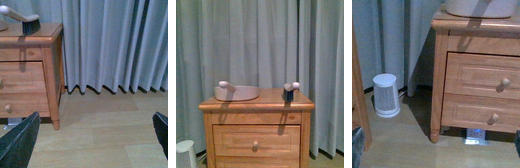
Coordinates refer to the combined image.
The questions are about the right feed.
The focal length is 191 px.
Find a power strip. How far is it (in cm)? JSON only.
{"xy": [476, 135], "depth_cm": 78.6}
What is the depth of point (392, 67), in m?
0.95
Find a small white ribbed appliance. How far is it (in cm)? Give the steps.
Pixel: (386, 95)
Edge pixels: (383, 74), (388, 117)
Apparent span = √((388 - 383)² + (117 - 74)²) = 43 px
Physical span ≈ 22.1 cm
Depth = focal length · physical span / apparent span = 191 · 22.1 / 43 = 98.2 cm
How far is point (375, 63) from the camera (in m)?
0.97
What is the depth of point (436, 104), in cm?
67.6
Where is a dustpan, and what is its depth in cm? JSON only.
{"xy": [481, 3], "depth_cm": 52.2}
